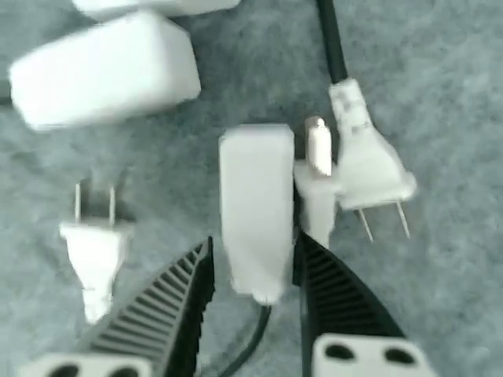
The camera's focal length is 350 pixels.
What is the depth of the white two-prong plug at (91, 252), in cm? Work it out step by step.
Real size ≈ 2.0 cm
Edge pixels: (68, 246), (122, 261)
Apparent size = sqrt((122 - 68)^2 + (261 - 246)^2) = 56 px
Distance from the camera = focal length * real size / apparent size = 350 * 2.0 / 56 = 12.5 cm
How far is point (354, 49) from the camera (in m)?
0.120
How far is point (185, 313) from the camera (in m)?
0.089
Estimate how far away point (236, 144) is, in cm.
10.0
